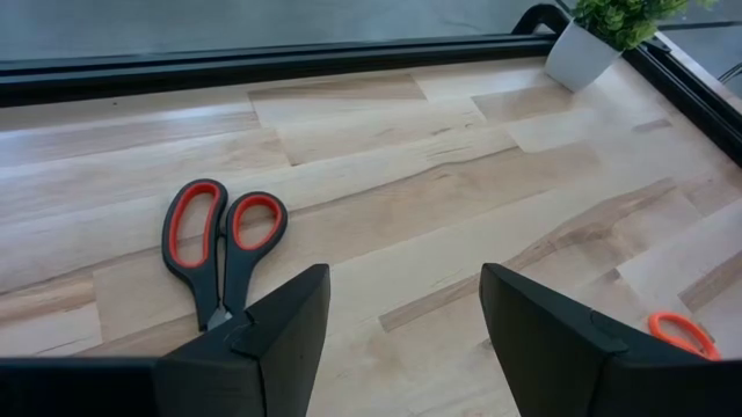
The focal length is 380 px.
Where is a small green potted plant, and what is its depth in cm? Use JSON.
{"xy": [615, 23], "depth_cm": 39.8}
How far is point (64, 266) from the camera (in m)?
0.212
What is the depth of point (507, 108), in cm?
42.1
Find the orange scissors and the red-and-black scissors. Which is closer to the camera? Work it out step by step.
Orange scissors: pixel (681, 322), depth ≈ 31.3 cm
Red-and-black scissors: pixel (197, 272), depth ≈ 22.2 cm
Comparison: 22.2 < 31.3
Answer: red-and-black scissors
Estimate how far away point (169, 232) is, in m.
0.231
